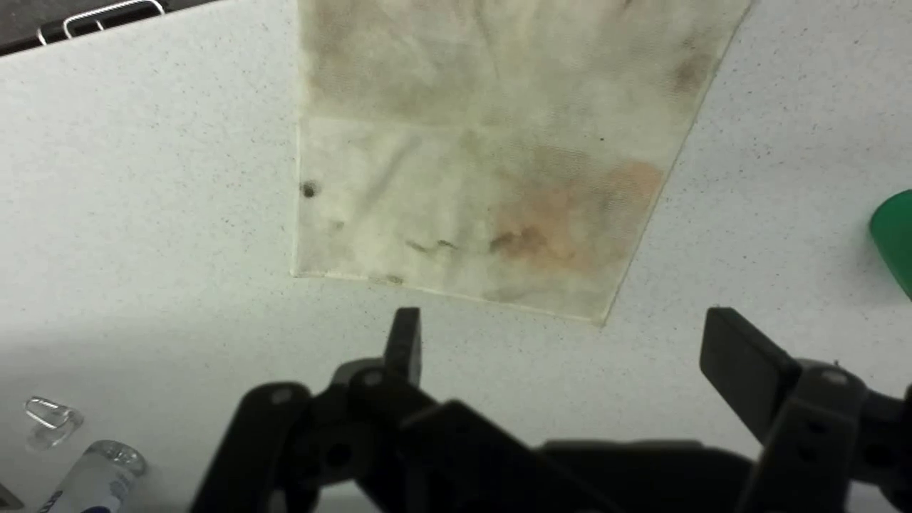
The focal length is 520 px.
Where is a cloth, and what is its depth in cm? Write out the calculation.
Pixel: (499, 111)
Edge pixels: (300, 152), (672, 161)
Size in the image = sqrt((672 - 300)**2 + (161 - 152)**2) = 372 px
Actual size ~ 29.2 cm
Distance = focal length * actual size / size in the image = 520 * 29.2 / 372 = 40.8 cm
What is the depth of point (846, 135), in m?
0.373
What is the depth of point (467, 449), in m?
0.087
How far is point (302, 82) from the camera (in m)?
0.392
